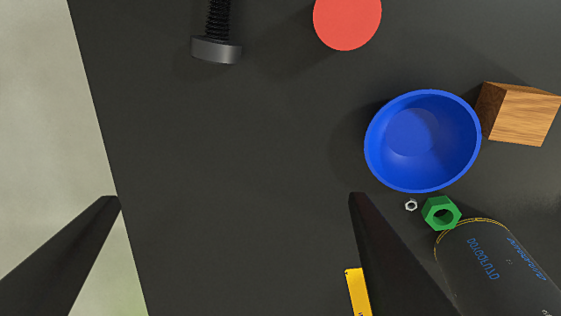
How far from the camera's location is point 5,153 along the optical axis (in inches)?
48.09

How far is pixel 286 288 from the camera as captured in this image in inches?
13.59

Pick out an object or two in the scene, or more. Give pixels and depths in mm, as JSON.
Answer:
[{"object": "bowl", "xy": [422, 140], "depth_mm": 256}, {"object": "can", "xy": [493, 272], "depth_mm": 220}, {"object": "nut", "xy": [410, 201], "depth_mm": 277}, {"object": "cylinder", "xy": [346, 22], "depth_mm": 185}, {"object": "cube", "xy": [515, 112], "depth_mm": 209}]

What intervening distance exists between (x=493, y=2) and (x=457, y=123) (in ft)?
0.277

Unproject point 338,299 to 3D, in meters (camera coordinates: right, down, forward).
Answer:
(0.063, 0.153, 0.340)

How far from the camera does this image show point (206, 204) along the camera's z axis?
1.040ft

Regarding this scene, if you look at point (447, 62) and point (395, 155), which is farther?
point (395, 155)

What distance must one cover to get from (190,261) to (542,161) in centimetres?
34.4

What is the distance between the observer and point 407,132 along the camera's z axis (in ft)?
0.838

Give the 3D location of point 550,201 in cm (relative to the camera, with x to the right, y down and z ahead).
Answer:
(22.6, 3.6, 26.4)

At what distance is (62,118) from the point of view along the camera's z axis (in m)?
1.122

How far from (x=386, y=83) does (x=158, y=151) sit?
0.214m

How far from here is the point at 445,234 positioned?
0.910ft

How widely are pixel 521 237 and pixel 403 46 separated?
20.3cm

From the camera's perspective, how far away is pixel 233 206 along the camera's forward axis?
1.028 feet

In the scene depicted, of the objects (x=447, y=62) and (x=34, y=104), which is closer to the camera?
(x=447, y=62)

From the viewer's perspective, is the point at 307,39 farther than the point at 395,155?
No

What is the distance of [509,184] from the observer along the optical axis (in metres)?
0.264
